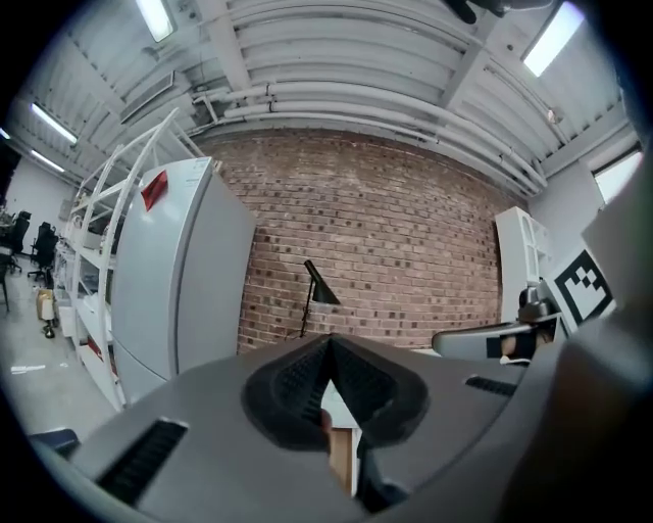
The black lamp at pixel (318, 291) closer than the brick wall at pixel (398, 236)? Write 1 for yes and 0 for no.
1
The point at (202, 174) closer than the point at (430, 130)? Write 1 for yes and 0 for no.
1
The point at (200, 145) closer than the point at (208, 242)? Write 1 for yes and 0 for no.
0
The point at (295, 208) closer than the point at (225, 312)? Write 1 for yes and 0 for no.
0
Please report the distance between the lens and the point at (434, 173).
approx. 43.8 inches
